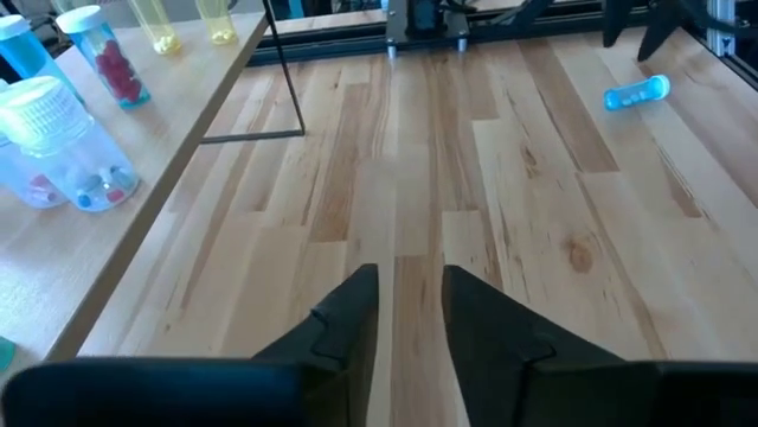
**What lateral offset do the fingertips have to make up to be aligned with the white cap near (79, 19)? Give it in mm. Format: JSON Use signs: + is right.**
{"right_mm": -199}

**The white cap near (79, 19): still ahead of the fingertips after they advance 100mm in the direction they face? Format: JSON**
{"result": true}

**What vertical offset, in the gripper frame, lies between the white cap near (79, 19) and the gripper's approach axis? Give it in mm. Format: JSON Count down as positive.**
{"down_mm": -90}

